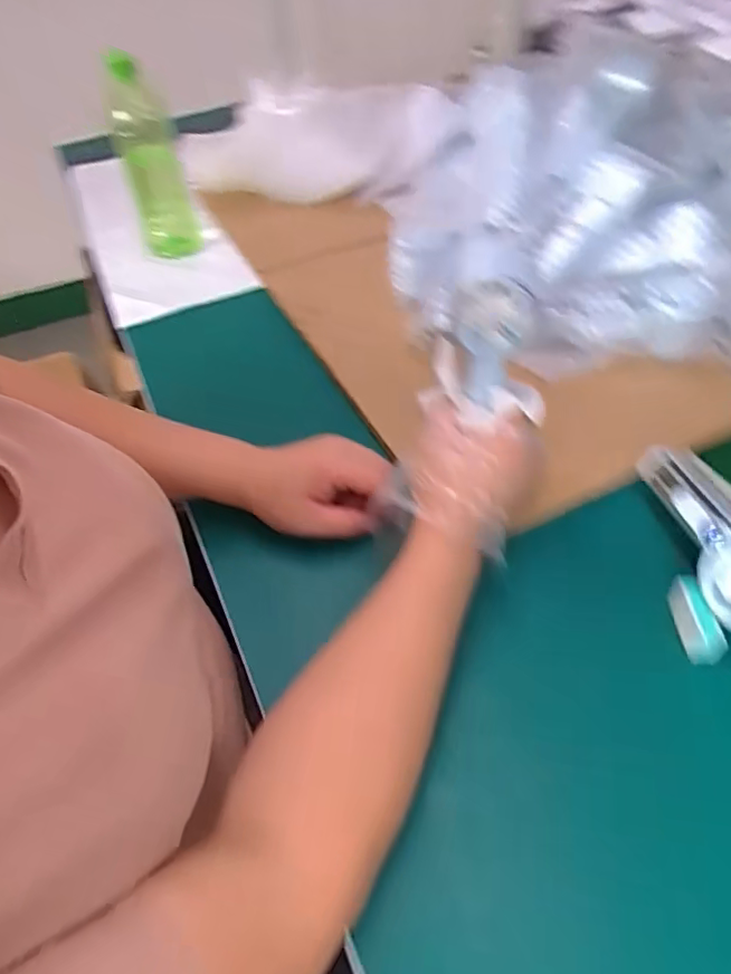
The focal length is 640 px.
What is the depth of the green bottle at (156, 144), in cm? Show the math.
Edge pixels: (116, 48), (178, 259)
Physical span ≈ 25.0 cm
Span in pixels = √((178 − 116)² + (259 − 48)²) = 220 px
Distance from the camera = focal length × physical span / span in pixels = 640 × 25.0 / 220 = 72.7 cm
